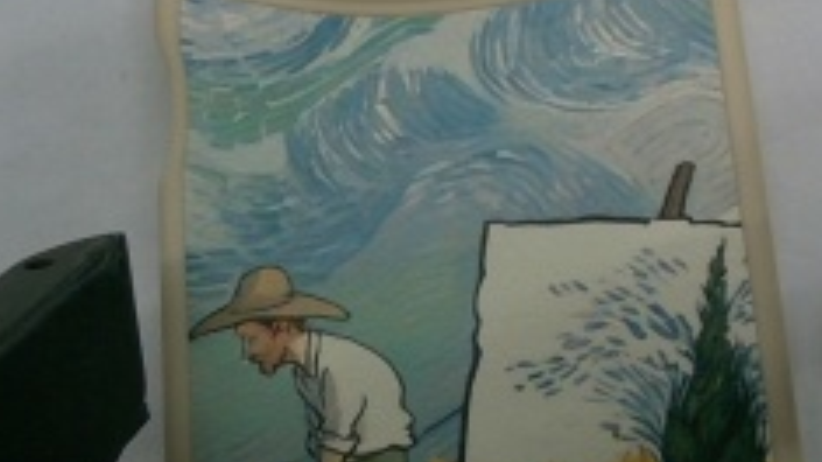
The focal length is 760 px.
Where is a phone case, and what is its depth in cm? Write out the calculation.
Location: (459, 222)
Edges: (167, 211), (765, 201)
Size in the image = √((765 - 167)² + (211 - 201)²) = 598 px
Real size ≈ 8.5 cm
Distance from the camera = focal length × real size / size in the image = 760 × 8.5 / 598 = 10.8 cm
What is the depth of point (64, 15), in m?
0.119
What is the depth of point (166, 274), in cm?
10.6
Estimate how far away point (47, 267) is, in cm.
8.1
